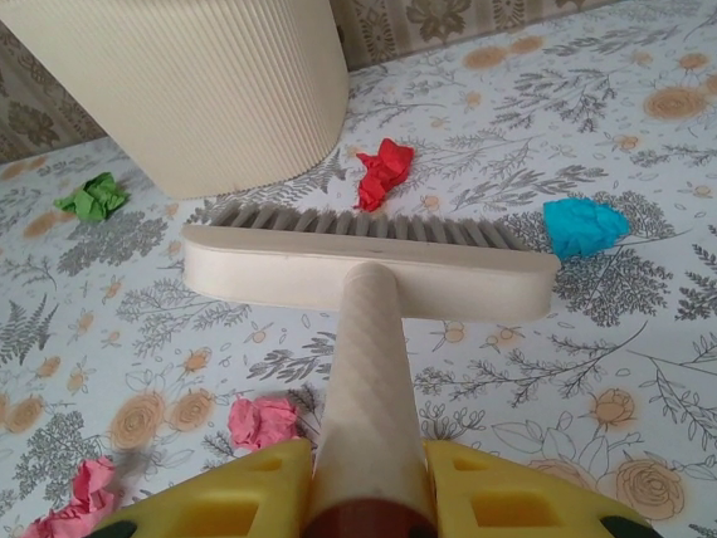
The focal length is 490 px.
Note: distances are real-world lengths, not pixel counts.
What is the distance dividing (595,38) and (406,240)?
36.8 centimetres

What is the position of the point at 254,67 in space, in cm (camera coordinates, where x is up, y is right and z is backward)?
(14.9, -7.7, -36.3)

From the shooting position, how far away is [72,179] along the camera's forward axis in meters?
0.58

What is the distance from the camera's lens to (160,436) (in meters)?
0.31

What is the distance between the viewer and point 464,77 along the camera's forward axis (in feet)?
1.53

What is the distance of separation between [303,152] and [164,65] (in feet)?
0.42

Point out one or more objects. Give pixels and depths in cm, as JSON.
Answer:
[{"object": "brush", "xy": [370, 272], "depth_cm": 17.6}]

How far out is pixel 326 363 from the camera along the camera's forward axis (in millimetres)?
310

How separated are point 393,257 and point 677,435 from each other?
0.16 metres

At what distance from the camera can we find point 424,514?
7.5cm

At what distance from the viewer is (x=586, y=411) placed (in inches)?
9.61

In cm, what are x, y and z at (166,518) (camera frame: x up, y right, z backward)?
(-3.4, -2.6, -6.6)

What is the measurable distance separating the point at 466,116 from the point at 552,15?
0.641ft

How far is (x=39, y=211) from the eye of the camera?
0.56m

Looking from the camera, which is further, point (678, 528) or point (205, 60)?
point (205, 60)

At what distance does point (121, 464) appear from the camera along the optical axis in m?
0.31

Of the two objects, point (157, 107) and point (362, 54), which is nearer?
point (157, 107)
